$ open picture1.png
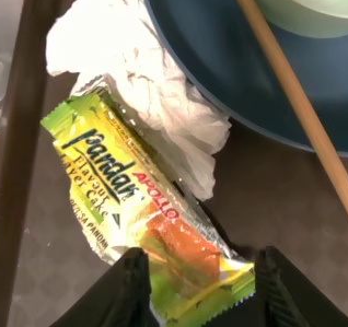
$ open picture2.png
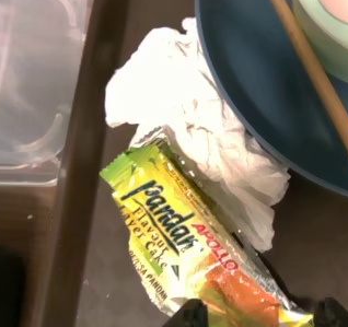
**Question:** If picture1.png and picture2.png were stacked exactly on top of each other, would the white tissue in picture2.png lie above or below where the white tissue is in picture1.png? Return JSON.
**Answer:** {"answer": "below"}

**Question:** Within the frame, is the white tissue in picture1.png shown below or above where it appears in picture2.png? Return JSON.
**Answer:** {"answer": "above"}

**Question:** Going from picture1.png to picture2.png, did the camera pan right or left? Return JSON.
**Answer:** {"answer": "left"}

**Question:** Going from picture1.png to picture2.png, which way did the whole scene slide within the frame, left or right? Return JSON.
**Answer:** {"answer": "right"}

